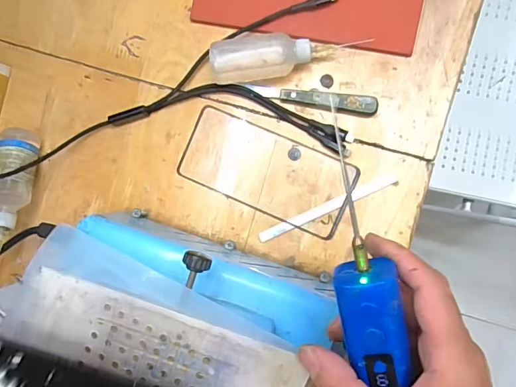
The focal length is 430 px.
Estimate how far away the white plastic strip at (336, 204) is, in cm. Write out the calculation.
Opposite edges: (259, 239), (394, 176)
True span ≈ 13.3 cm
Apparent span = √((394 − 259)² + (239 − 176)²) = 149 px
Depth = focal length × true span ÷ apparent span = 430 × 13.3 ÷ 149 = 38.4 cm
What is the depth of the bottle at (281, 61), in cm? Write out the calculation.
Opposite edges: (210, 67), (372, 40)
True span ≈ 14.2 cm
Apparent span = √((372 − 210)² + (67 − 40)²) = 164 px
Depth = focal length × true span ÷ apparent span = 430 × 14.2 ÷ 164 = 37.2 cm
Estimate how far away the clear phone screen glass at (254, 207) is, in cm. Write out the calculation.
Opposite edges: (190, 137), (345, 211)
True span ≈ 15.6 cm
Apparent span = √((345 − 190)² + (211 − 137)²) = 172 px
Depth = focal length × true span ÷ apparent span = 430 × 15.6 ÷ 172 = 39.0 cm
